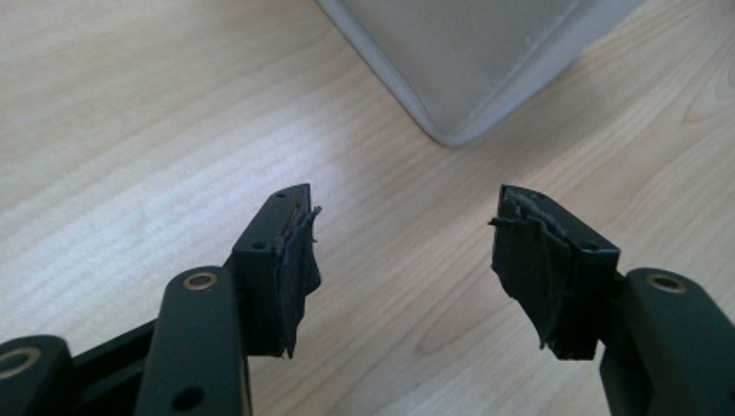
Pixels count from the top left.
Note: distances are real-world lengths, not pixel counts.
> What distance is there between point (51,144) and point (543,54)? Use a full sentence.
The Euclidean distance from point (51,144) to point (543,54) measures 0.161 m.
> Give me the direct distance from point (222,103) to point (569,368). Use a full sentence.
Taking depth into account, point (222,103) and point (569,368) are 0.173 m apart.
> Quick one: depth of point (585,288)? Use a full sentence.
The depth of point (585,288) is 0.072 m.
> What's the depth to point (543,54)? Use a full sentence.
The distance between the lens and point (543,54) is 0.099 m.
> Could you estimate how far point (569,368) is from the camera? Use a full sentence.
Seen from the camera, point (569,368) lies at a depth of 0.150 m.
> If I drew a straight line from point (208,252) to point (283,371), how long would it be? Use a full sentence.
Point (283,371) lies at a distance from point (208,252) of about 0.049 m.
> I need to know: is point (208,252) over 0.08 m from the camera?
yes
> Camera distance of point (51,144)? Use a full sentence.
From the viewpoint of this photo, point (51,144) is 0.130 m away.
